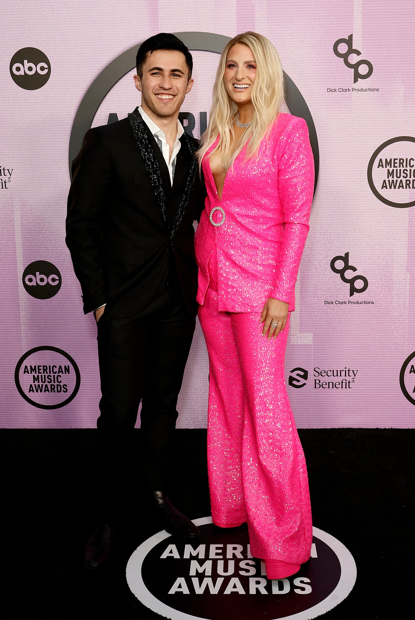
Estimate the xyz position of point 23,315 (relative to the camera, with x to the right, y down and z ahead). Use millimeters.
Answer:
(-1086, 33, 3260)

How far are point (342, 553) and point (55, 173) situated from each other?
2408 mm

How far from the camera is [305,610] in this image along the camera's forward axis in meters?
1.73

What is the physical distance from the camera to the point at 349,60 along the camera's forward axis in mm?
2951

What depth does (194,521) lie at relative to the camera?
2277 millimetres

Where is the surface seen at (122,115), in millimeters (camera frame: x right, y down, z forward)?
(-469, -1079, 3059)

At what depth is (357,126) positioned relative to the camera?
3002 mm

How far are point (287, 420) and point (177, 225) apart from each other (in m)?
0.81

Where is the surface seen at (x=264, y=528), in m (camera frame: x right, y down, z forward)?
(0.19, 0.75, 1.88)

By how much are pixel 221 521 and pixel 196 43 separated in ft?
7.85

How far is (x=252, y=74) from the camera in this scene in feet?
6.19

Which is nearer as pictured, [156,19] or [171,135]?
[171,135]

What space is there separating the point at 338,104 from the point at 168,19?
1.02m

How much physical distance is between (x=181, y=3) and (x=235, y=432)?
228 centimetres

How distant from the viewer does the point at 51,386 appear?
10.8ft

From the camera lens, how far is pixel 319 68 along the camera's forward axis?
117 inches

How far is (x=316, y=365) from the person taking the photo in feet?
10.5

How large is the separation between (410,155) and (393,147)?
0.10m

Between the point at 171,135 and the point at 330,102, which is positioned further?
the point at 330,102

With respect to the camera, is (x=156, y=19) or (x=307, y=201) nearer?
(x=307, y=201)

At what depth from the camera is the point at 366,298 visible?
3.14m
